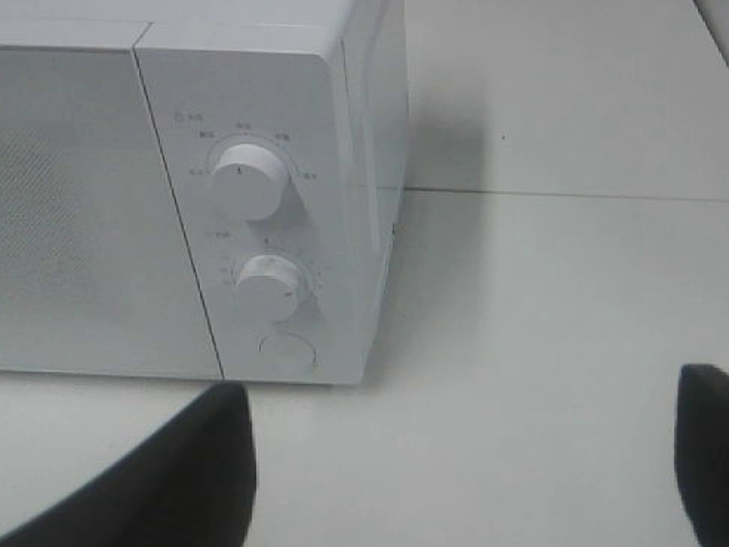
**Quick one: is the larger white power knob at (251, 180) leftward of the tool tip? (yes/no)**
yes

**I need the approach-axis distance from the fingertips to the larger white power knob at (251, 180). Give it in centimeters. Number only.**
26.5

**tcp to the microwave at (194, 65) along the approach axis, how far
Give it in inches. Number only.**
10.4

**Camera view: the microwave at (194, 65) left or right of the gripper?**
left

